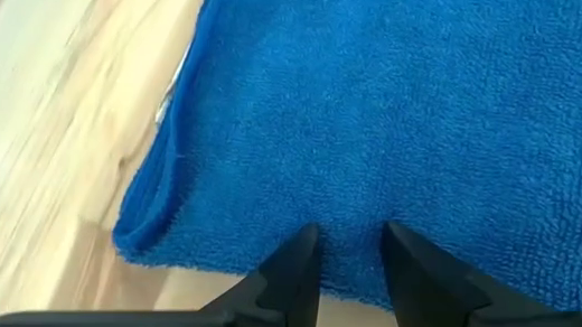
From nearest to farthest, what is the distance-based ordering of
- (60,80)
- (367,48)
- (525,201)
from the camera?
(525,201)
(367,48)
(60,80)

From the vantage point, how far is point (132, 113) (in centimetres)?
15.0

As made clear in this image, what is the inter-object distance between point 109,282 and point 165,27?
0.10 metres

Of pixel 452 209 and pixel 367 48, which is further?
pixel 367 48

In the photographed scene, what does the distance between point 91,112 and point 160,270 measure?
0.07 meters

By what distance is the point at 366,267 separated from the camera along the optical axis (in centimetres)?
10.9

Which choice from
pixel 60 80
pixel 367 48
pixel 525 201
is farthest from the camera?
pixel 60 80

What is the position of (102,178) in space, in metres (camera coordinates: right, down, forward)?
(-0.072, 0.006, 0.144)

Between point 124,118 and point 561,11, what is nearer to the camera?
point 561,11

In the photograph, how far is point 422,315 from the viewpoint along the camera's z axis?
7.3cm

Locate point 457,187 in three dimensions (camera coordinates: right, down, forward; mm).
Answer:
(52, 8, 110)

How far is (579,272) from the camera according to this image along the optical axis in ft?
0.31

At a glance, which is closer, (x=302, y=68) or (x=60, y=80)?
(x=302, y=68)

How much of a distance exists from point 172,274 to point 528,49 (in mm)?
145

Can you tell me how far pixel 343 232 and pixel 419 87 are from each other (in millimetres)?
56

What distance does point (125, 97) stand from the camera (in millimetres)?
152

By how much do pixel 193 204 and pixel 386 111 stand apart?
7.4 centimetres

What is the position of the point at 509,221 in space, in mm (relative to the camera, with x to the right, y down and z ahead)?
(66, 17, 103)

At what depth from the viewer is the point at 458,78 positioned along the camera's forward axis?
121 mm

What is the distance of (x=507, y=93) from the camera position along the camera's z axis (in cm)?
11.6

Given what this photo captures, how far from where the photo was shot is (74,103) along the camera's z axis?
0.16m

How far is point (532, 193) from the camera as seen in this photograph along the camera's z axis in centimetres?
10.4

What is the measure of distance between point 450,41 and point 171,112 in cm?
10.4
